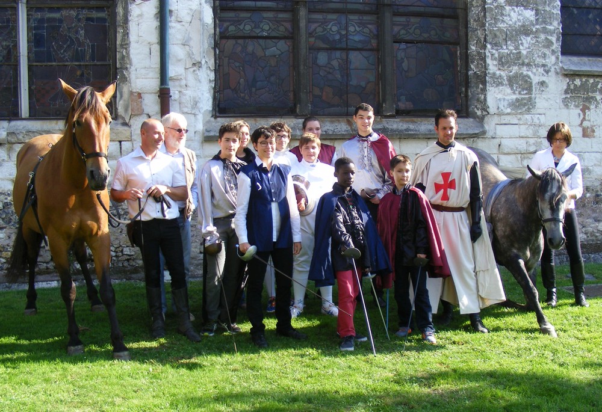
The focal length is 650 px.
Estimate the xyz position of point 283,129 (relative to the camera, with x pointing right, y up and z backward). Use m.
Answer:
(-0.18, 0.80, -6.76)

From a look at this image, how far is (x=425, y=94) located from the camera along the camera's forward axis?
10062 millimetres

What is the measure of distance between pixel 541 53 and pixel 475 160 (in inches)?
185

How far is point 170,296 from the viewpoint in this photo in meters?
7.59

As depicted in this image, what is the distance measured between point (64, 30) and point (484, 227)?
21.2 feet

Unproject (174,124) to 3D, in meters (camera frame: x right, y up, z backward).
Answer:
(-1.24, 0.80, -6.35)

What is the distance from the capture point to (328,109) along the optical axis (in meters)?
9.70

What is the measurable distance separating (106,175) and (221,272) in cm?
157

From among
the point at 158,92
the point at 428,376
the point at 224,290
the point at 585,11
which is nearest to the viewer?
the point at 428,376

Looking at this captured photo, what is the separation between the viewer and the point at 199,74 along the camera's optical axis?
9.01 meters

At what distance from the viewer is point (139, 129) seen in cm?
895

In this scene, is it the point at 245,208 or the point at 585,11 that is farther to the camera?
the point at 585,11

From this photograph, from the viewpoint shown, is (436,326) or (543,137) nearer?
(436,326)

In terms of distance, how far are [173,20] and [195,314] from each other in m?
4.30

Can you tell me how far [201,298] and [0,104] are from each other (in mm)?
4232

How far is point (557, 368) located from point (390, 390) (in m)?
1.37

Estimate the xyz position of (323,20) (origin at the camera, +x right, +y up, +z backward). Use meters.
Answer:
(0.34, 2.76, -9.66)

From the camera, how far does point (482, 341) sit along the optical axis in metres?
5.68

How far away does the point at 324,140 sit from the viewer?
941 cm

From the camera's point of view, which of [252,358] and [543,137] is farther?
[543,137]

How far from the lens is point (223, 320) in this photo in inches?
241

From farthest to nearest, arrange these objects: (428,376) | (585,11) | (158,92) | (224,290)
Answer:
(585,11), (158,92), (224,290), (428,376)

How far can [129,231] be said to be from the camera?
20.2 ft
